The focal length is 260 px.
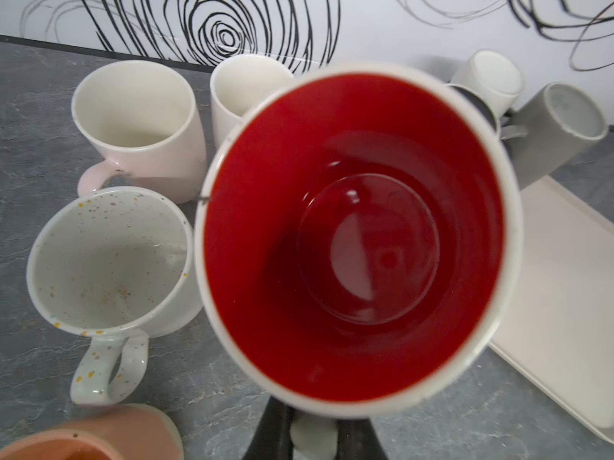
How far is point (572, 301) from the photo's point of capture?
12.19 inches

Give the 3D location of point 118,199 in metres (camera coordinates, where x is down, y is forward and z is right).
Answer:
(-0.020, 0.182, -0.129)

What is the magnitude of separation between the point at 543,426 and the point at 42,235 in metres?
0.455

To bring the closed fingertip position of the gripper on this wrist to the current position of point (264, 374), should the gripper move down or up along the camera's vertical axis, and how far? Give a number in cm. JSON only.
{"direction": "up", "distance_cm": 1.7}

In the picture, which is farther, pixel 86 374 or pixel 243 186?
pixel 86 374

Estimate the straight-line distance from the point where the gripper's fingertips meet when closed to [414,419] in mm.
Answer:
212

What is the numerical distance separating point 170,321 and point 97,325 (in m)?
0.041

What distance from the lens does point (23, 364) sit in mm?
213

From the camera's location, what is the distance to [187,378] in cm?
22.6

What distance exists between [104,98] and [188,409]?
0.792ft

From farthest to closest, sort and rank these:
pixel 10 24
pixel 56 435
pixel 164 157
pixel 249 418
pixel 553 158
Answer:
pixel 10 24 → pixel 553 158 → pixel 249 418 → pixel 164 157 → pixel 56 435

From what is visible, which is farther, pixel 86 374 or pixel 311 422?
pixel 86 374

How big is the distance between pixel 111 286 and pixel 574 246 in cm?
55.0

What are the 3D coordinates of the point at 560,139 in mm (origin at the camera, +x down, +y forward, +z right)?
(-88, 258, 264)

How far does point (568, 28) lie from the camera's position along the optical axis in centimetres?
35.0

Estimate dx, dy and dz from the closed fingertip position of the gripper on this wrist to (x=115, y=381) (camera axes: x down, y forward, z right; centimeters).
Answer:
(4.3, 8.2, -13.0)

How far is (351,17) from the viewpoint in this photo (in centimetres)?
34.3

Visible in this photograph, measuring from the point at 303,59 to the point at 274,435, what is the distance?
1.421ft

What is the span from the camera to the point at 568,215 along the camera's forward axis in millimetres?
360

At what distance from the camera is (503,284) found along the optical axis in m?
0.053

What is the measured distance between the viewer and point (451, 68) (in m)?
0.399

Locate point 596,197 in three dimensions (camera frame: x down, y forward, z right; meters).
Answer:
(-0.048, 0.388, 0.455)

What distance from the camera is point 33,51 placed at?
0.325 meters

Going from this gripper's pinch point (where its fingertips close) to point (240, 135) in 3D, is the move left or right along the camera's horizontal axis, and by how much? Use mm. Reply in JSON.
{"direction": "left", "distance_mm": 23}

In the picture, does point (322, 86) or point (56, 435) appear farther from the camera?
point (56, 435)

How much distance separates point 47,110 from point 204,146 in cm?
20.5

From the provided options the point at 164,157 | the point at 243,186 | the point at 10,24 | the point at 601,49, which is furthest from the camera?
the point at 601,49
